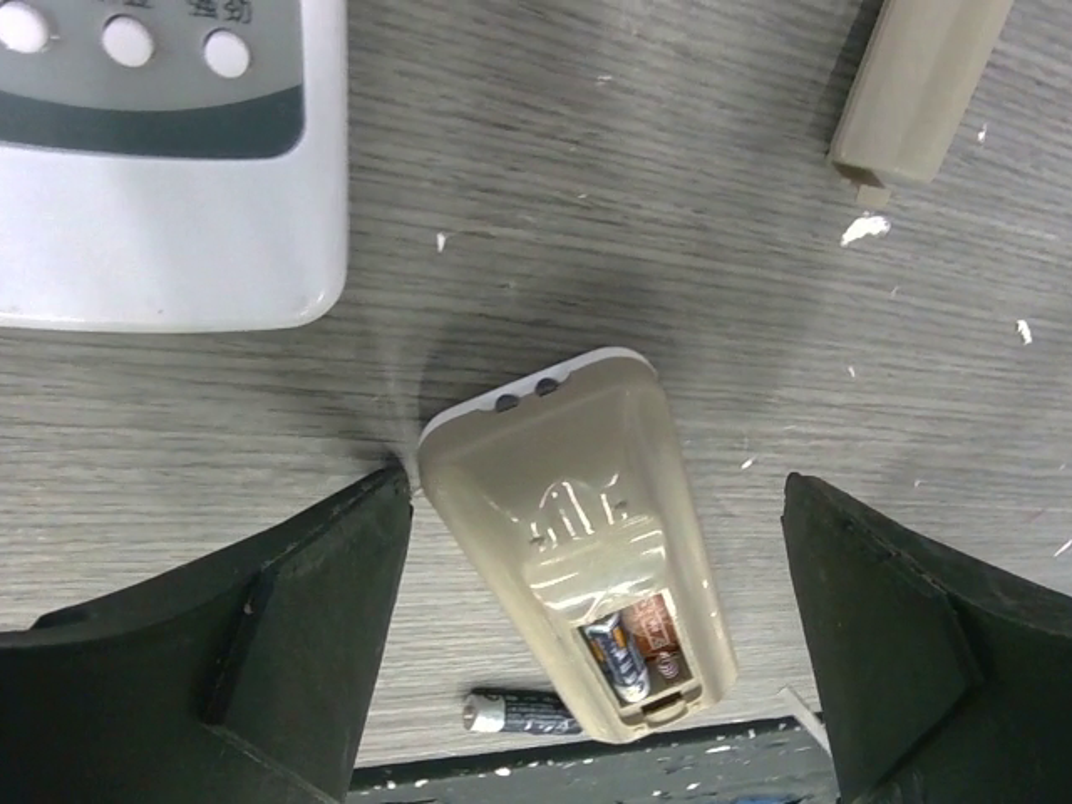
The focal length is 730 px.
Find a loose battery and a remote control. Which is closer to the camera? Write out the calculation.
Loose battery: at (520, 714), depth ≈ 20.8 cm
Remote control: at (583, 536), depth ≈ 14.0 cm
Depths: 14.0 < 20.8
Closer to the camera: remote control
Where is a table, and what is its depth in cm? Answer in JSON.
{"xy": [1069, 201], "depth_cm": 15.6}
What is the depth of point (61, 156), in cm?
8.3
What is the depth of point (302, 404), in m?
0.13
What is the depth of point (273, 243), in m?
0.10
